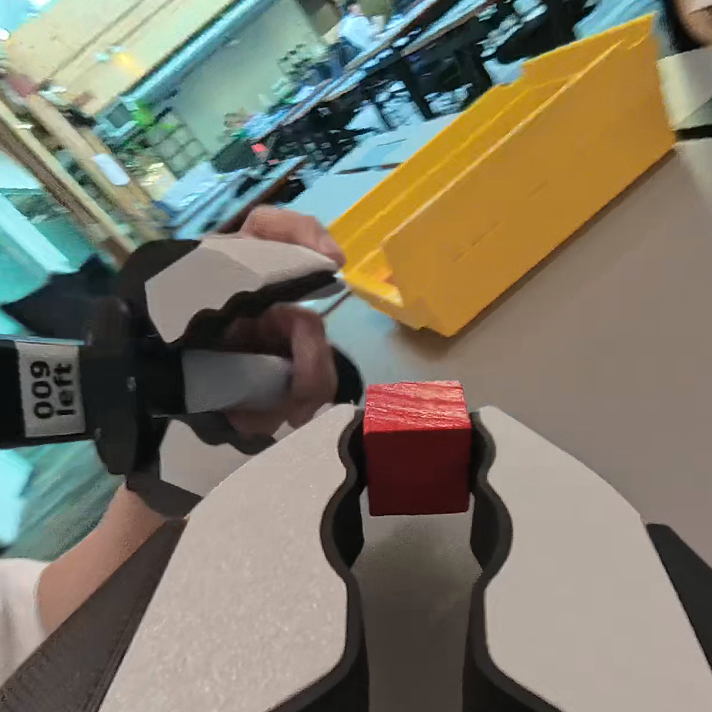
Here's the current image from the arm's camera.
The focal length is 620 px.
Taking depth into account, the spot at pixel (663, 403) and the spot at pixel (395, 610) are 0.180 m apart.
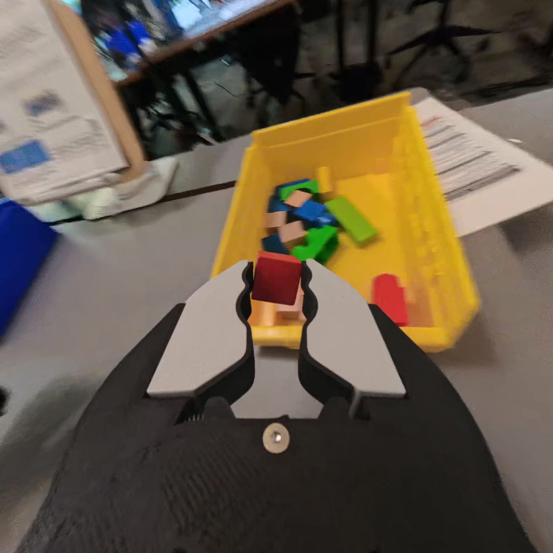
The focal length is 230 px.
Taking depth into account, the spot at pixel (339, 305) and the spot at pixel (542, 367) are 0.250 m apart.
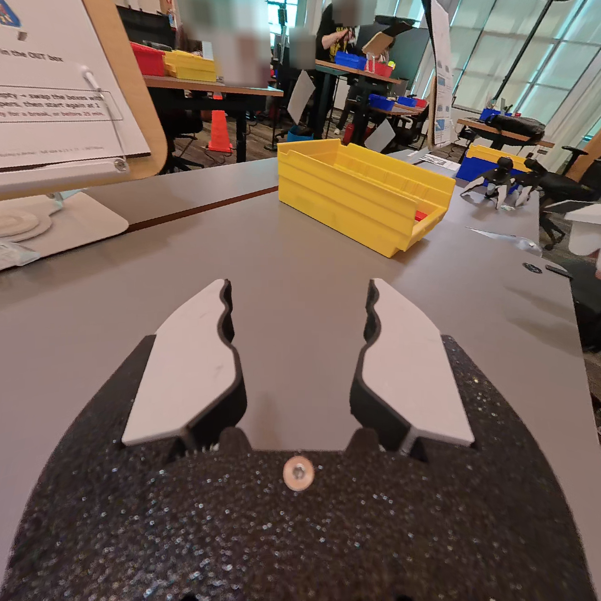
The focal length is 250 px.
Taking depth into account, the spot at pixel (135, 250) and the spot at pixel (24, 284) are 0.111 m apart.
